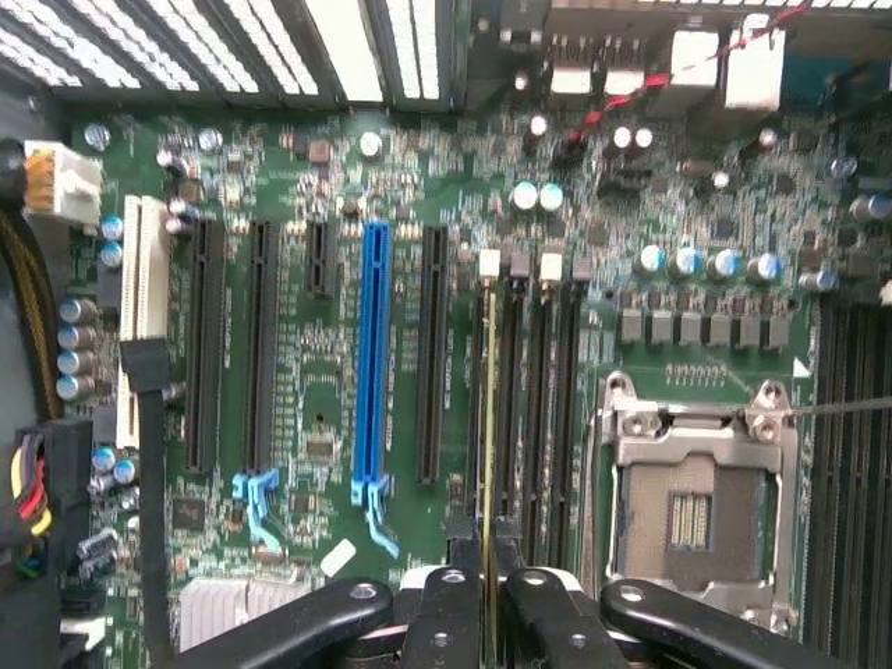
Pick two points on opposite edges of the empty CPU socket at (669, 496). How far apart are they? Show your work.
Physical size: about 7.3 cm
Edge pixels: (596, 493), (795, 503)
Size in pixels = sqrt((795 - 596)^2 + (503 - 493)^2) = 199 px
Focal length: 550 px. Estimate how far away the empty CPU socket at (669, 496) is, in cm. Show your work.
Distance = focal length * physical size / size in pixels = 550 * 7.3 / 199 = 20.2 cm
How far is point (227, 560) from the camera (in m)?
0.202
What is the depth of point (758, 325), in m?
0.193
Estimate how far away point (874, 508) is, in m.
0.198
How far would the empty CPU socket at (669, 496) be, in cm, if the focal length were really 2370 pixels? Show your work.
Distance = focal length * physical size / size in pixels = 2370 * 7.3 / 199 = 86.9 cm
